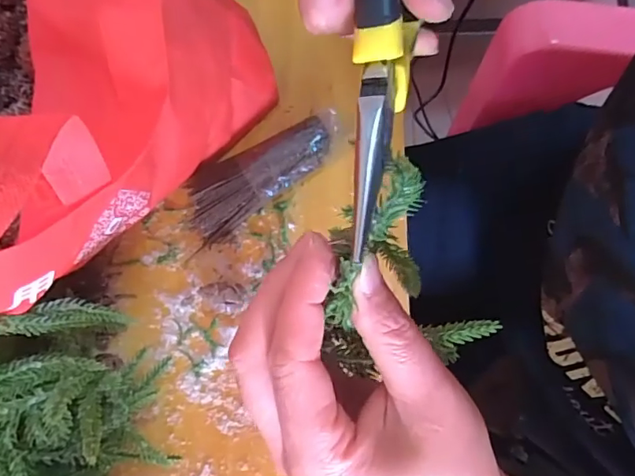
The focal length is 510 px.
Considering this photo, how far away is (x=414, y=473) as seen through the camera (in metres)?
0.17

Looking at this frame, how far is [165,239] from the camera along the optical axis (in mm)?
389

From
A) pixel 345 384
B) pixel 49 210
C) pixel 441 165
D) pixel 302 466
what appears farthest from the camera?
pixel 441 165

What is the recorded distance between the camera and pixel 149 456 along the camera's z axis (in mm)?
315

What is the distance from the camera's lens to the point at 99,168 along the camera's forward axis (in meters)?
0.22

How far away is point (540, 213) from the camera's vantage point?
1.323ft

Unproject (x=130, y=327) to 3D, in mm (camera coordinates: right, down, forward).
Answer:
(-135, 64, 369)

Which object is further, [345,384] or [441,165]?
[441,165]

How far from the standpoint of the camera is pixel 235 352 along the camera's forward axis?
17.2 centimetres

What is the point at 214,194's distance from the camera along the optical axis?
0.37 m

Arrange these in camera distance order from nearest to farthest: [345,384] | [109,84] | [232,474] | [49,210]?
[345,384]
[49,210]
[109,84]
[232,474]

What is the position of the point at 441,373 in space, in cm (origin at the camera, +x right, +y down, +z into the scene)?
(4.2, 4.5, 17.1)

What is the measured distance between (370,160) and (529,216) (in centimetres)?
28.7

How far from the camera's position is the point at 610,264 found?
233 mm

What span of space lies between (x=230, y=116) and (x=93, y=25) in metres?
0.13

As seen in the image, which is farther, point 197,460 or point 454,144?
point 454,144

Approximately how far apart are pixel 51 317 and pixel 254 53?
24.1cm

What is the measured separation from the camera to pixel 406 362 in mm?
170

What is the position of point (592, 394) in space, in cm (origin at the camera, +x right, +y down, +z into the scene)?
(16.7, 9.5, 31.2)

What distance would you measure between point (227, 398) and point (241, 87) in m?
0.23

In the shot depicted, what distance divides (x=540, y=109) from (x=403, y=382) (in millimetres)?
411

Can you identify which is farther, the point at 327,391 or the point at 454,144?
the point at 454,144

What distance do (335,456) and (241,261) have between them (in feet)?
0.79
